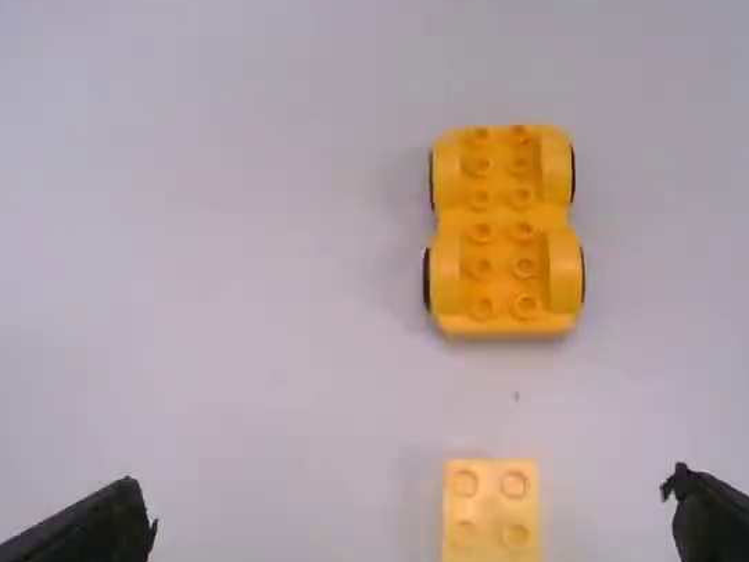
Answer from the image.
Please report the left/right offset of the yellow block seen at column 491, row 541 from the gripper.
2.6 centimeters right.
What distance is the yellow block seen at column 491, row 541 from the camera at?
~17.4 centimeters.
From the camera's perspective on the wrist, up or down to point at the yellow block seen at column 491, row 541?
Down.
